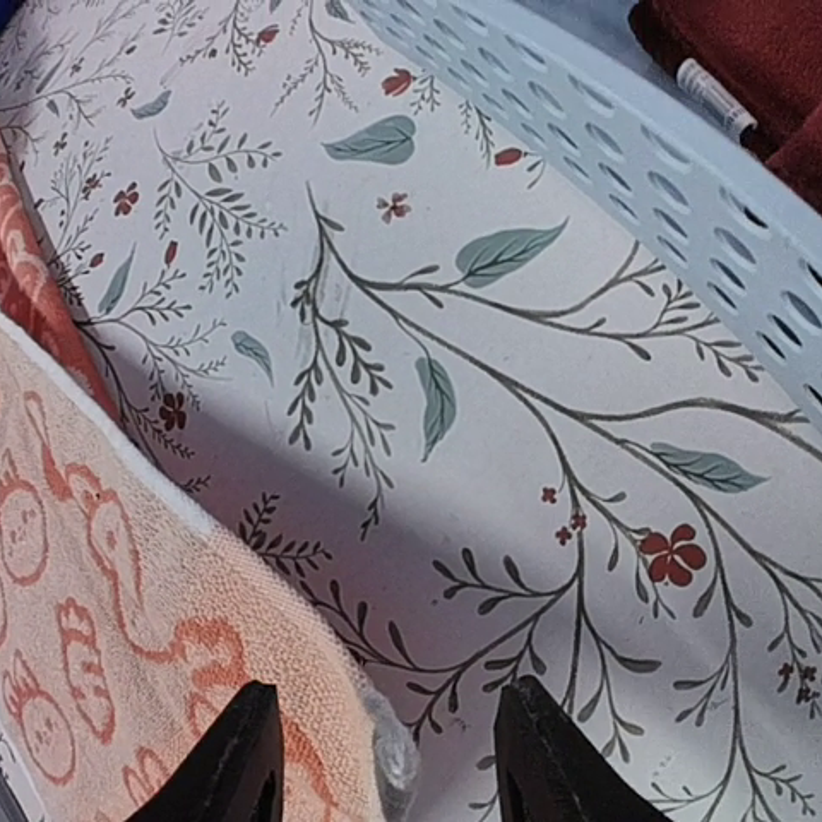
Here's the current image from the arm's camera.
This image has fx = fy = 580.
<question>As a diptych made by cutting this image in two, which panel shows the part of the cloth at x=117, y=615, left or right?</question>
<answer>left</answer>
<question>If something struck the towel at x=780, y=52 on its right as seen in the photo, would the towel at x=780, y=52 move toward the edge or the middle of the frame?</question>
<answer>the middle</answer>
